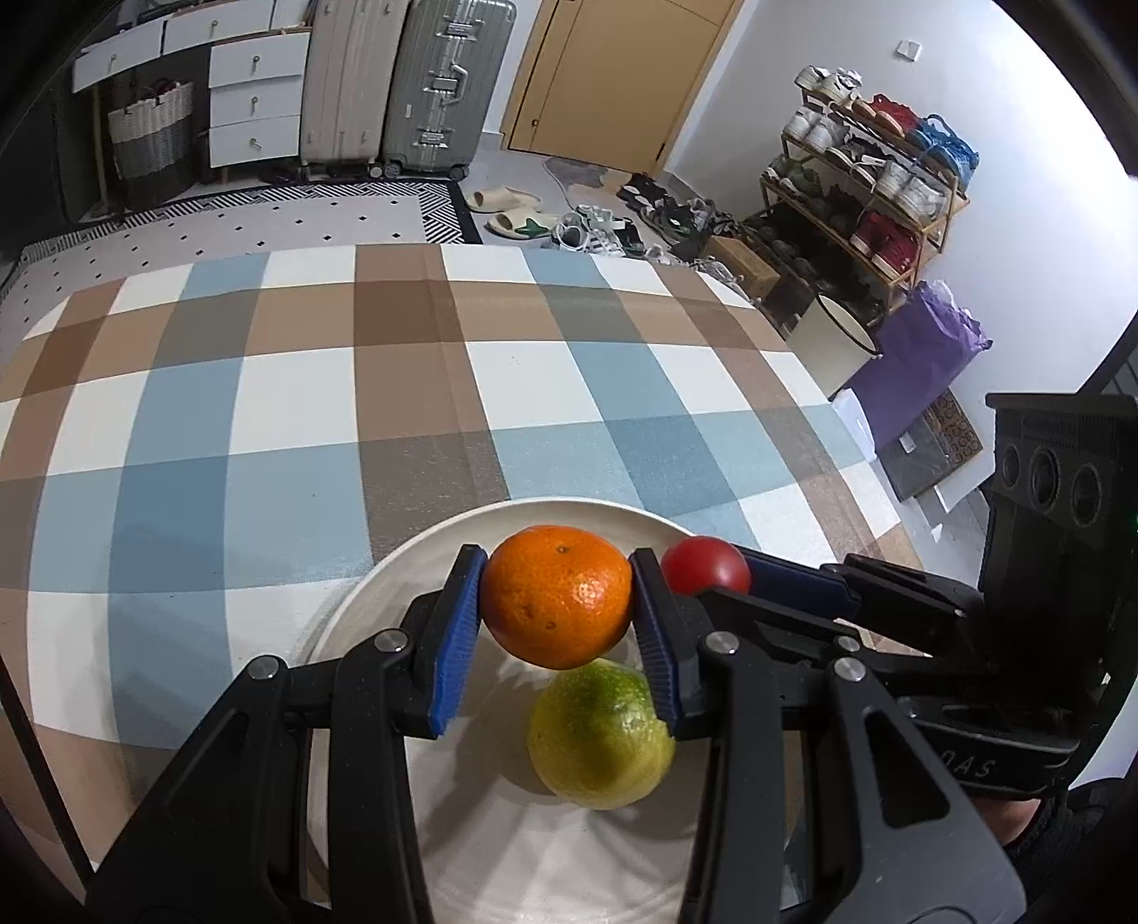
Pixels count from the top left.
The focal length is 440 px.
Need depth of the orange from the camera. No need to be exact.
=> 10cm
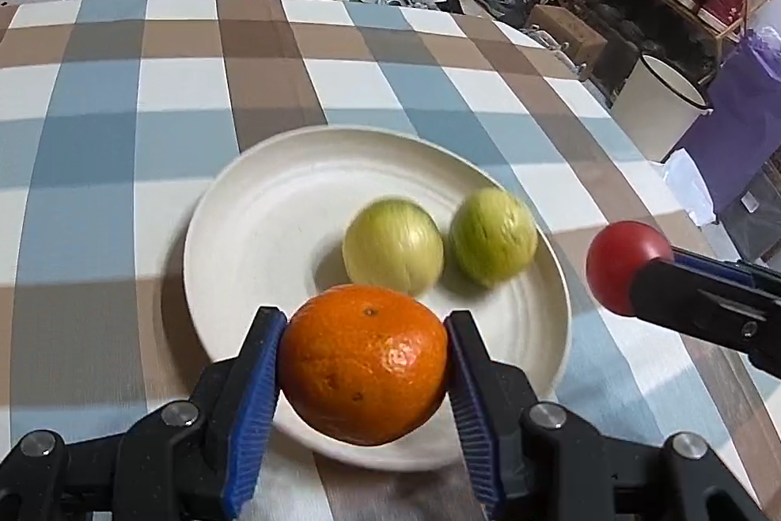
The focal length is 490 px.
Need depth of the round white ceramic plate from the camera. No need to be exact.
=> 25cm
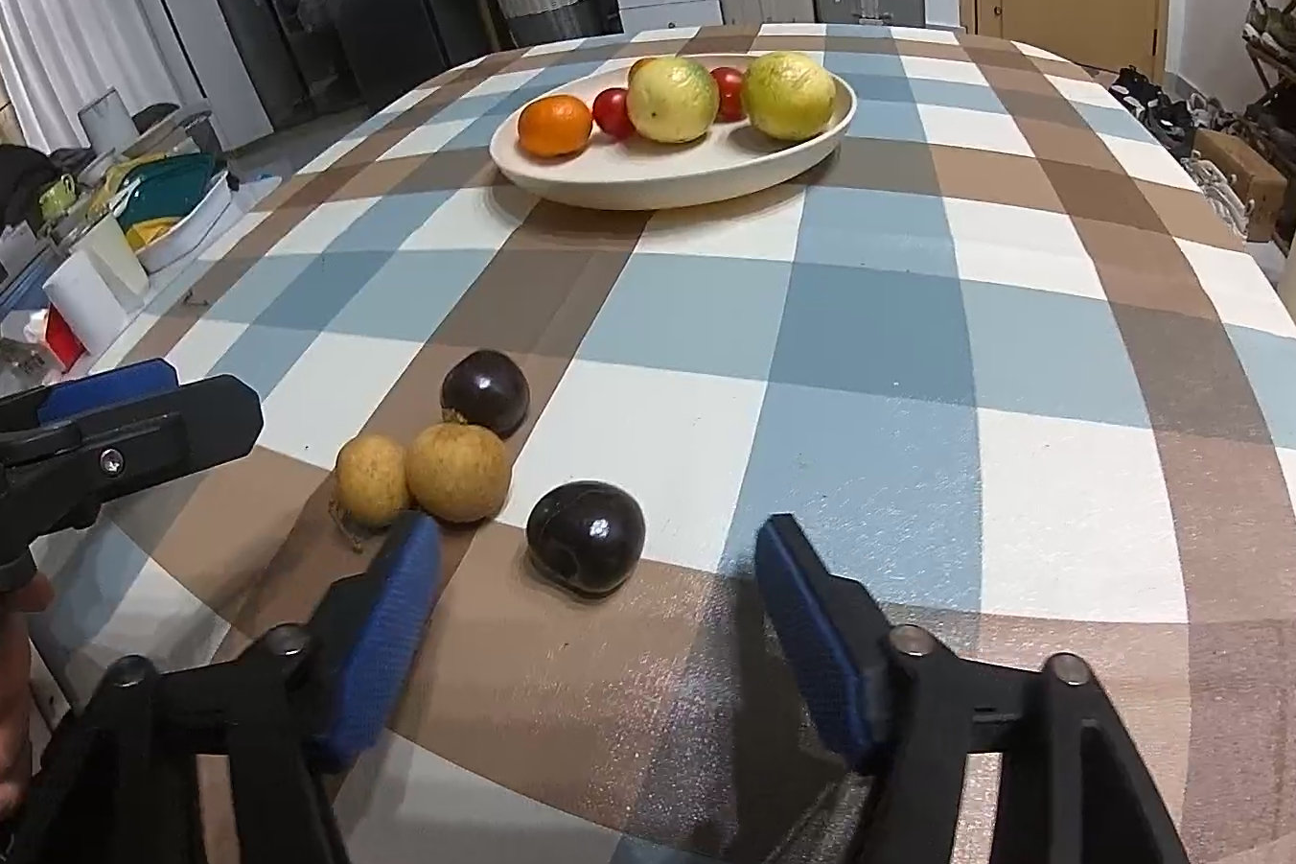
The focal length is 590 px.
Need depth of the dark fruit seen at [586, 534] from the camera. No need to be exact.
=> 12cm
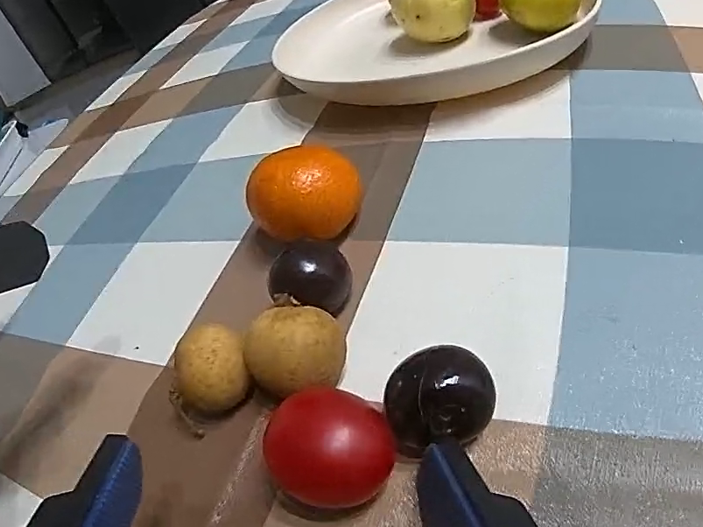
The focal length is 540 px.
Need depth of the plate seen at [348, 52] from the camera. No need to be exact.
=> 31cm
